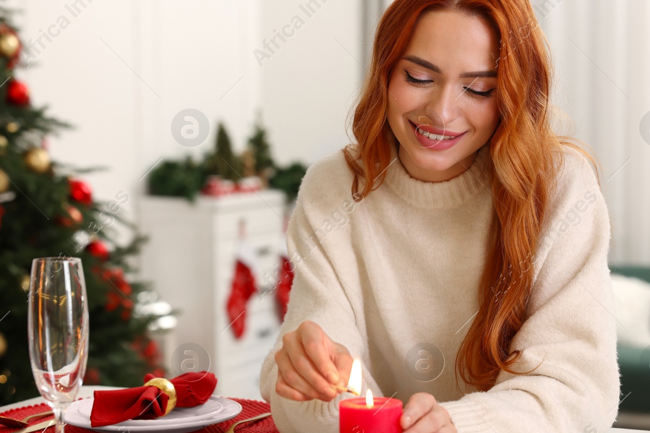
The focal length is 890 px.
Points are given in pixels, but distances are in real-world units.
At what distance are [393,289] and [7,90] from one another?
1.66 metres

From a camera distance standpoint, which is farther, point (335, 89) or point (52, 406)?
point (335, 89)

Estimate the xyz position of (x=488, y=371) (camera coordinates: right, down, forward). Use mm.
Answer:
(259, 245, 1404)

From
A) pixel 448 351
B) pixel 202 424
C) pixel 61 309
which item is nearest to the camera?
pixel 61 309

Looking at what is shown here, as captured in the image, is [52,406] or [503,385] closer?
[52,406]

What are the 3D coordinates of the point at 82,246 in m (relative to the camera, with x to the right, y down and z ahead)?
(-0.81, 0.10, 2.96)

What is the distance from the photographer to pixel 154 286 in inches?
183

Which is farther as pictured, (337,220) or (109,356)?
(109,356)

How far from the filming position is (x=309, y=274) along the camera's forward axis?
1.52 meters

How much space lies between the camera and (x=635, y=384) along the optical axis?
3.76 metres

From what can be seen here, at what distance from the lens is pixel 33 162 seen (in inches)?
108

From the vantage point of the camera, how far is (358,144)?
1683 millimetres

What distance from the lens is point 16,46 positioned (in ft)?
8.97

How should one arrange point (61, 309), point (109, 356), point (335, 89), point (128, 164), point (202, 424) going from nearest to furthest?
point (61, 309), point (202, 424), point (109, 356), point (128, 164), point (335, 89)

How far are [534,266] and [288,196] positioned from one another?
3.76 m

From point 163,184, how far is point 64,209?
197cm

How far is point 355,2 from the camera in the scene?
5578 mm

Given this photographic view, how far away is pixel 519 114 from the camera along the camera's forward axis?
1.47m

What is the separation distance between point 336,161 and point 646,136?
3.47 metres

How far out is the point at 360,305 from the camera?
5.23ft

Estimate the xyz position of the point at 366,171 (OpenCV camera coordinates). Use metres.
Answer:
(0.08, -0.08, 1.63)

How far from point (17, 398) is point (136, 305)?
2.20 feet

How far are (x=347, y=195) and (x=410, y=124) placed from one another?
0.19 meters
